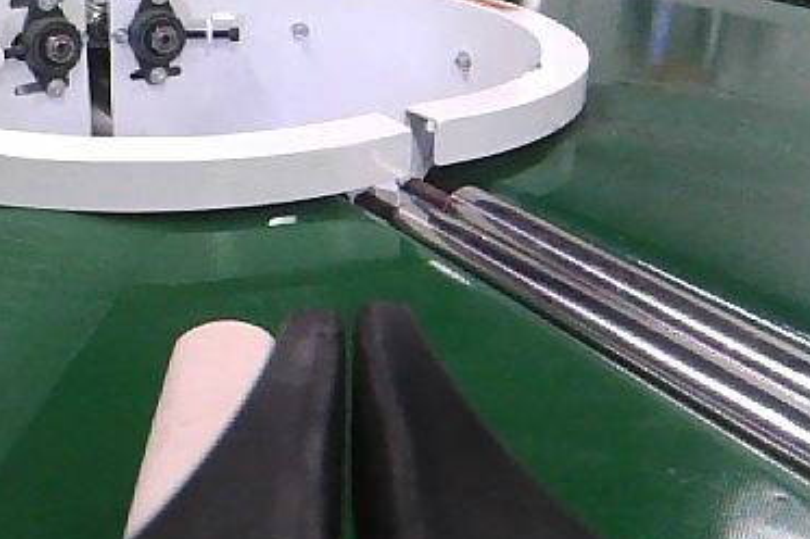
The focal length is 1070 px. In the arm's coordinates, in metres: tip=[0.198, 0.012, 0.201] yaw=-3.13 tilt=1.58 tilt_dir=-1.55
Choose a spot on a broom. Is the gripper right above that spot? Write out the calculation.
Broom: pixel (203, 418)
Going straight down, the gripper lands at: (346, 383)
Offset right in the image ≈ -0.038 m
Offset up in the image ≈ 0.185 m, after correcting for the viewing angle (in raw pixels, the point is below the landing spot)
Image right, in the arm's axes = (cos(yaw), sin(yaw)) = (cos(-3.13), sin(-3.13)) = (-1.000, -0.012)
Image up, in the arm's axes = (-sin(yaw), cos(yaw)) = (0.012, -1.000)
Move = offset right × image right + offset up × image up = -0.038 × (-1.000, -0.012) + 0.185 × (0.012, -1.000) = (0.040, -0.185) m
Goal = tip + move = (0.198, 0.012) + (0.040, -0.185) = (0.238, -0.173) m
Distance to move = √(0.040² + (-0.185)²) = 0.189 m
Lined up (within 0.02 m)? 0.189 ≥ 0.02, so no
